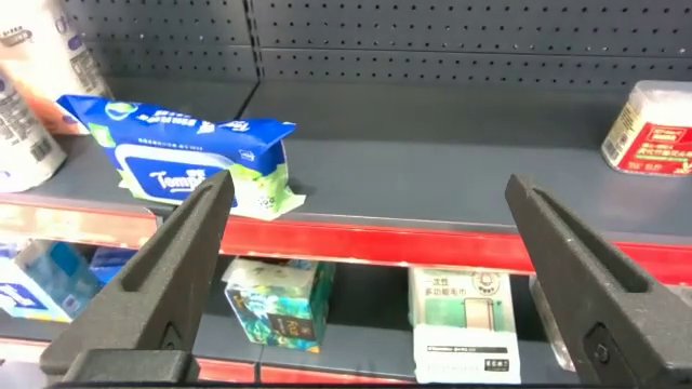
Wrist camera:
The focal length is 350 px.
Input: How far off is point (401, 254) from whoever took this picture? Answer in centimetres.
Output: 35.2 centimetres.
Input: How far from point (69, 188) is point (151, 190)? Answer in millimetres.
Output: 120 millimetres.
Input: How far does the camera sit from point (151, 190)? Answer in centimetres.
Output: 34.5 centimetres.
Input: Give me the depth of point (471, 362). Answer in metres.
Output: 0.587 metres.
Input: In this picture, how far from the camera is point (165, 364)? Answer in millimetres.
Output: 57 millimetres.
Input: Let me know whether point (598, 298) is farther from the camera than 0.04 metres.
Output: Yes.
